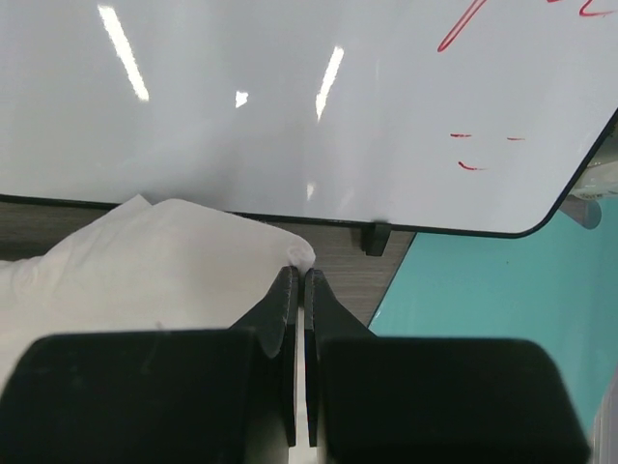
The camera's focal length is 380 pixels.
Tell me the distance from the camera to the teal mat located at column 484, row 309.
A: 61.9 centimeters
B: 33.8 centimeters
B
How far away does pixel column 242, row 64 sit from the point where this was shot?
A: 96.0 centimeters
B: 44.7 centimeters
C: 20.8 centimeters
C
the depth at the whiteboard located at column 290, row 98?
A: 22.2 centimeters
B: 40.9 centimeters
A
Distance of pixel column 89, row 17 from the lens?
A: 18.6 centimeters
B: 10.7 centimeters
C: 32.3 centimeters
A
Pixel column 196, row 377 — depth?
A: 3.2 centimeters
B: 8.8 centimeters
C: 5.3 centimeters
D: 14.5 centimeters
A
